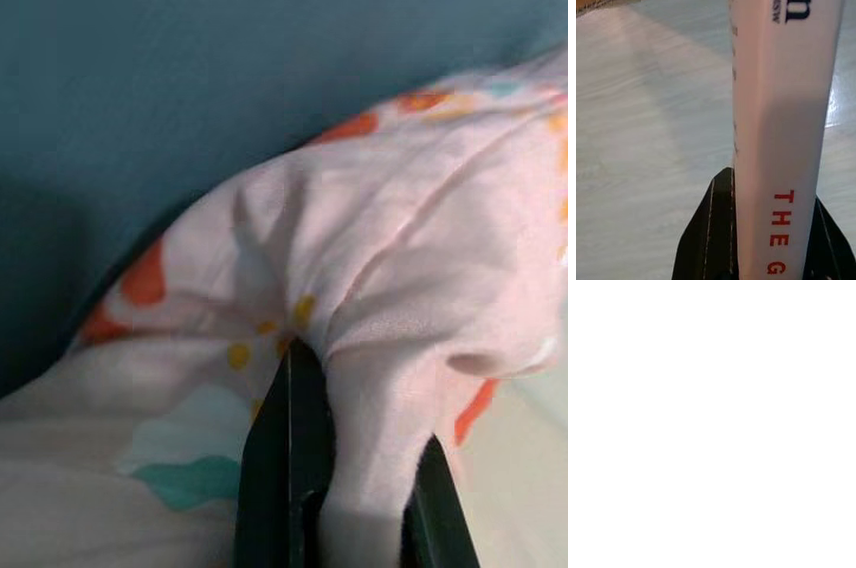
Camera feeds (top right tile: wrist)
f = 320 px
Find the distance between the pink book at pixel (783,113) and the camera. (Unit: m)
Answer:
~0.055 metres
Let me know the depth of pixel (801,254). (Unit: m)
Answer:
~0.062 metres
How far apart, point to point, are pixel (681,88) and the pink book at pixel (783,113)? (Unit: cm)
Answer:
~58.3 centimetres
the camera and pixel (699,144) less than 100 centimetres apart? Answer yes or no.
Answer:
Yes
